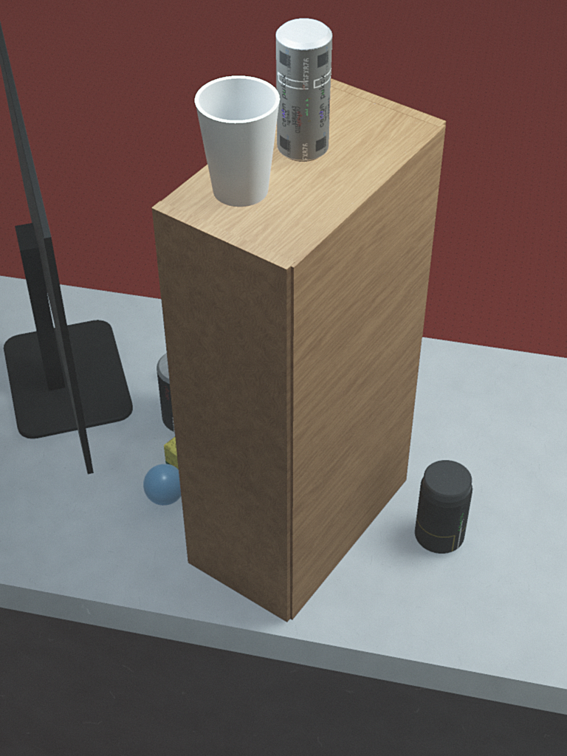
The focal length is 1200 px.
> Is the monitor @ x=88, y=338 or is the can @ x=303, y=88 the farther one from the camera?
the monitor
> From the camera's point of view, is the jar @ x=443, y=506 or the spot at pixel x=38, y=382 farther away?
the spot at pixel x=38, y=382
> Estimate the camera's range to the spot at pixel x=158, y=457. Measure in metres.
1.71 m
